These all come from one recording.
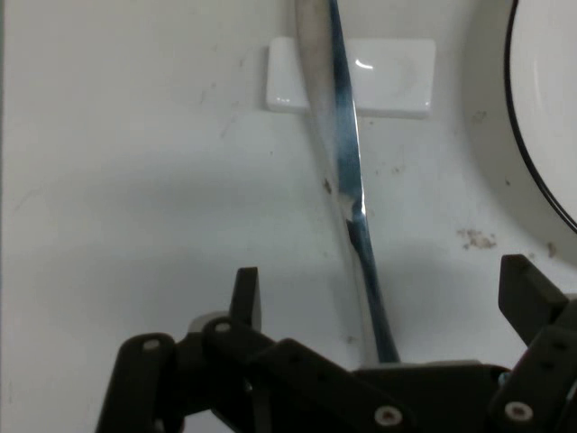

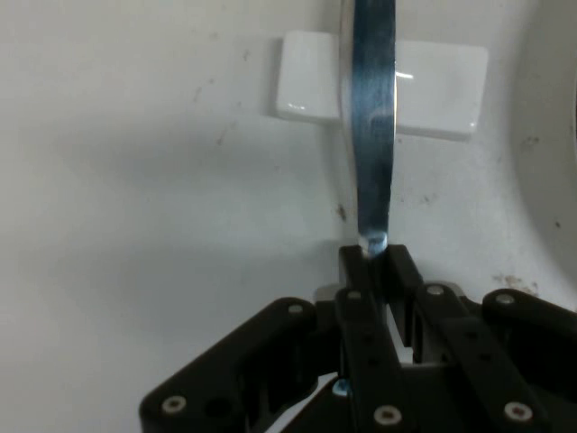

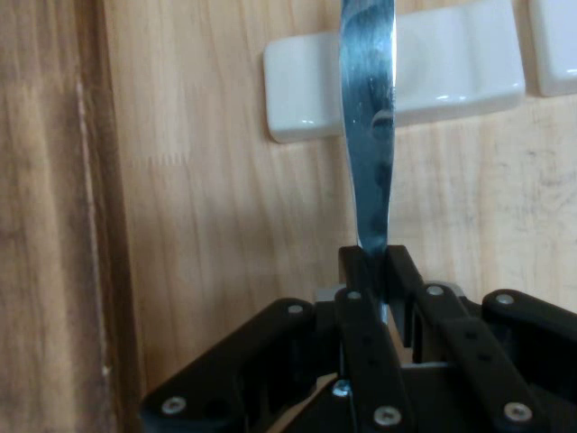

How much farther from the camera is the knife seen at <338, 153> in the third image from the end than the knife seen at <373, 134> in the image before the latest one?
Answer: 6.2 cm
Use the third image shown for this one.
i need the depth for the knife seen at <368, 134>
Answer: 18.6 cm
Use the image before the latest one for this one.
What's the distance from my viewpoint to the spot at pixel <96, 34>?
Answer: 22.8 cm
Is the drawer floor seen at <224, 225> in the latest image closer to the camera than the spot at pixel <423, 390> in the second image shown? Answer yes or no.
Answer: no
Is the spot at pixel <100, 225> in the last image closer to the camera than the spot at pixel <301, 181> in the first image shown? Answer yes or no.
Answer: yes
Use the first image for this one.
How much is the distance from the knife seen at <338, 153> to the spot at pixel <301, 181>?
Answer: 2.4 cm
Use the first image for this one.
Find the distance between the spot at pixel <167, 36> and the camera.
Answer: 27.1 cm
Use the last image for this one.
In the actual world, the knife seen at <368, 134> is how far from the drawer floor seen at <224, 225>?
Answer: 9.3 cm
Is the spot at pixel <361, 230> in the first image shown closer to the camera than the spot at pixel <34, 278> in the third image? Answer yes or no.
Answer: no
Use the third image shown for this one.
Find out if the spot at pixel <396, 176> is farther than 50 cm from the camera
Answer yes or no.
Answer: no
